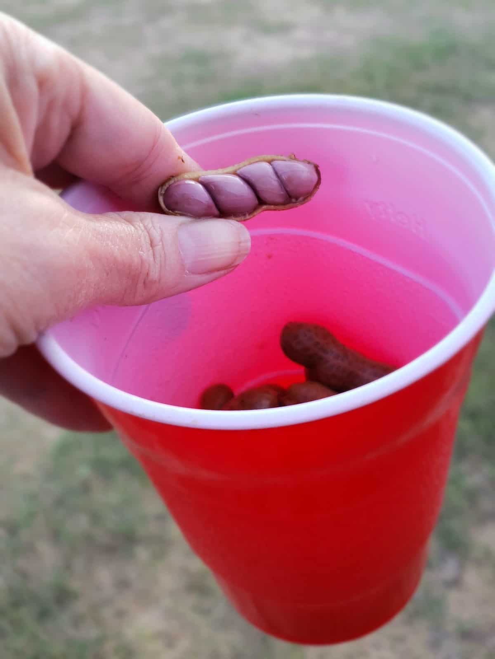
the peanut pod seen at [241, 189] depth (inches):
10
